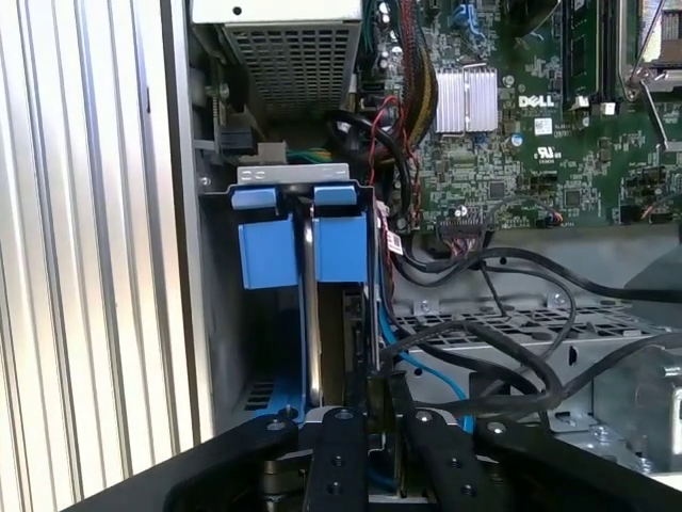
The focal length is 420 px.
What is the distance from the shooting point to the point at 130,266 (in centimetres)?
31.3

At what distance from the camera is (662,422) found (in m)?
0.188

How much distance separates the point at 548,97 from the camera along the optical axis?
1.005 feet

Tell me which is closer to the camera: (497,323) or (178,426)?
(497,323)

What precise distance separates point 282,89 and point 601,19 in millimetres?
233

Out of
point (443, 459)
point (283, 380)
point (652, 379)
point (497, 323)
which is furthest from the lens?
point (497, 323)

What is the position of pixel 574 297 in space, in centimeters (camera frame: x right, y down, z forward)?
(18.0, 2.7, 32.2)

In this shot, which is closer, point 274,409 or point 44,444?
point 274,409

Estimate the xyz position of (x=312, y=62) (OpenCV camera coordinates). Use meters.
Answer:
(-0.013, -0.092, 0.194)

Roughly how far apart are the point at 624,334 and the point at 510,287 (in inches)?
3.75

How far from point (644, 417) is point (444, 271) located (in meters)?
0.153

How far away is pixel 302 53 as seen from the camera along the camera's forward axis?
7.15 inches

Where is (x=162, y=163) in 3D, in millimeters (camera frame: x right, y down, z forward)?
(-132, -72, 311)

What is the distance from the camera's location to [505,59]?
301mm

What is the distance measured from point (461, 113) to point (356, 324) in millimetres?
194

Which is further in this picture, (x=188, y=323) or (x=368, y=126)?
(x=368, y=126)

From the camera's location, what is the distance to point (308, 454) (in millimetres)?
97

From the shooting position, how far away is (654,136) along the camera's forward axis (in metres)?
0.314

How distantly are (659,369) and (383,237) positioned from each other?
0.480ft

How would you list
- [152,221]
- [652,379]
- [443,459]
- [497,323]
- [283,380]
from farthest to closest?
[152,221]
[497,323]
[283,380]
[652,379]
[443,459]

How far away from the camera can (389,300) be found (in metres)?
0.238

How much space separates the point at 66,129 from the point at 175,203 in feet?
0.709

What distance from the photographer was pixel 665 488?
7.6cm
